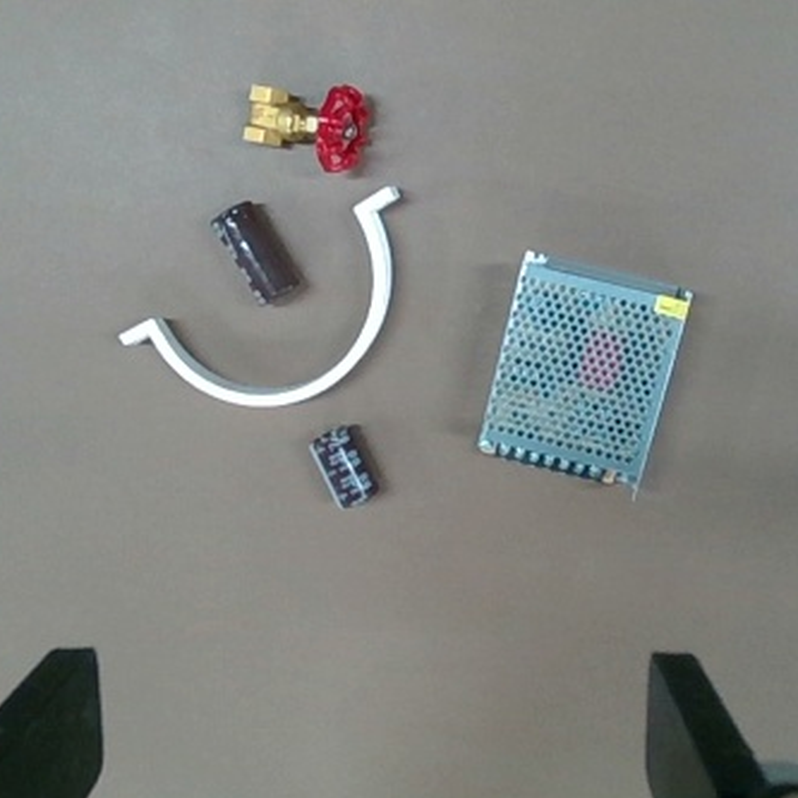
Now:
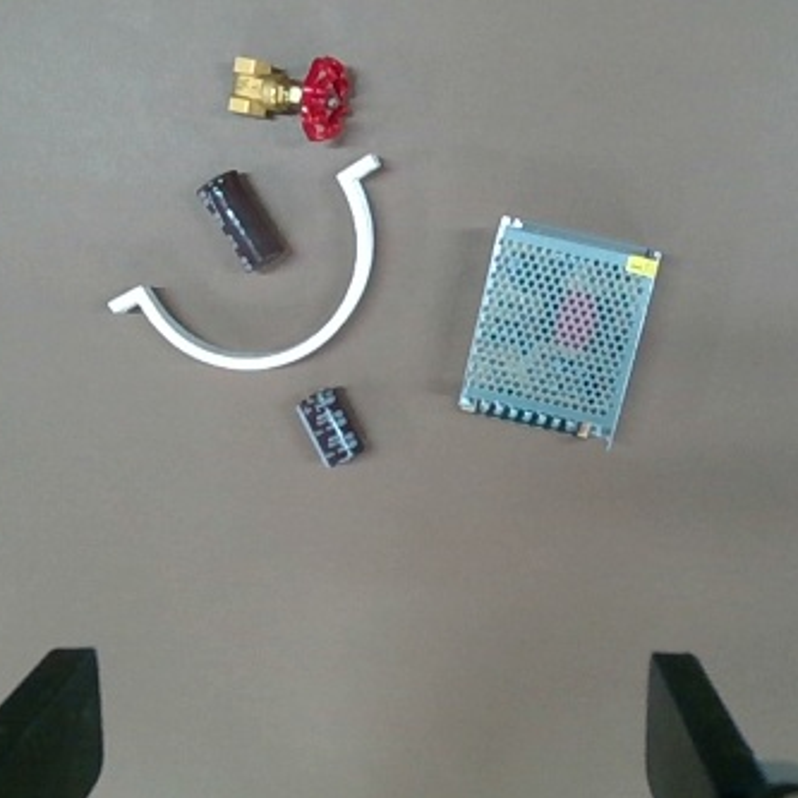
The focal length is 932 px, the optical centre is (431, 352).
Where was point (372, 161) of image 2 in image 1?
[391, 193]
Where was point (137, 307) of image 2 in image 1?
[148, 340]
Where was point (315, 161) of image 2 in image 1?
[331, 192]
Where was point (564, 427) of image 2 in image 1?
[587, 473]
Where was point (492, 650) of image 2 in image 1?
[509, 702]
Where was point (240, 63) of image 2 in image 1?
[256, 91]
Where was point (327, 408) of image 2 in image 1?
[340, 448]
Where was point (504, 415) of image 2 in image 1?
[525, 459]
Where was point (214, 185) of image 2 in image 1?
[228, 216]
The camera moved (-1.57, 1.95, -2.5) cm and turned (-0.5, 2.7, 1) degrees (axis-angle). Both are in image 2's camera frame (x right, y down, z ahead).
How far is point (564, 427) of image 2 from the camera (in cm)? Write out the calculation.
In image 1: (587, 473)
Lens distortion: small
With the camera's turn undone = (587, 473) rotated by (0.5, -2.7, -1) degrees = (544, 462)
Disparity in y = 462 - 427 = 35 px
Pixels from centre = 462 - 352 = 110 px
Depth = (focal length * move down - pixels from centre * move ahead) / disparity = (932 * 1.95 - 110 * (-2.5)) / 35 = (1817.4 - (-275)) / 35 = 2092.4 / 35 = 59.8 cm
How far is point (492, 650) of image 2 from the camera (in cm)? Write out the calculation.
In image 1: (509, 702)
Lens distortion: small
With the camera's turn undone = (509, 702) rotated by (0.5, -2.7, -1) degrees = (471, 691)
Disparity in y = 691 - 650 = 41 px
Pixels from centre = 691 - 352 = 339 px
Depth = (focal length * move down - pixels from centre * move ahead) / disparity = (932 * 1.95 - 339 * (-2.5)) / 41 = (1817.4 - (-847.5)) / 41 = 2664.9 / 41 = 65.0 cm
